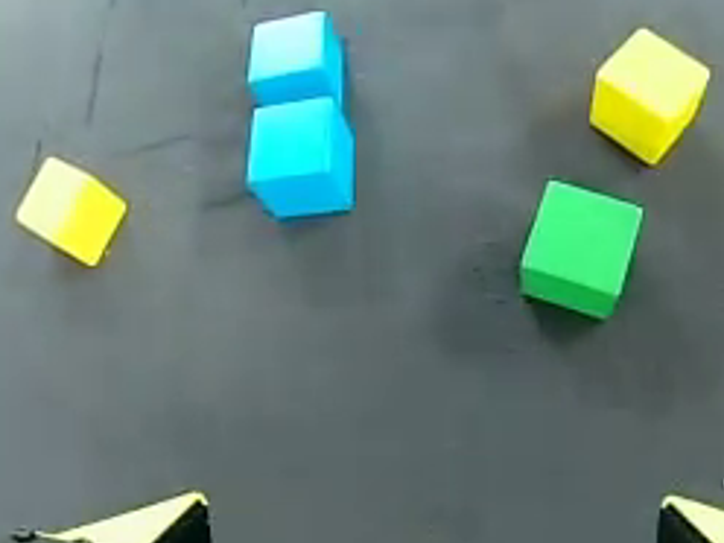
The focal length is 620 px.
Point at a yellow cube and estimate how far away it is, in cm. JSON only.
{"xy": [646, 94], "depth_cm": 18.7}
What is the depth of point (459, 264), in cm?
20.9
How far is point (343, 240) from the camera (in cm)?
21.8
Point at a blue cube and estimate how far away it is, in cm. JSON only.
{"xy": [302, 153], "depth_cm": 19.8}
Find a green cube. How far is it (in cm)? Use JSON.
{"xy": [573, 267], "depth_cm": 17.4}
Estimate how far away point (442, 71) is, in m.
0.236
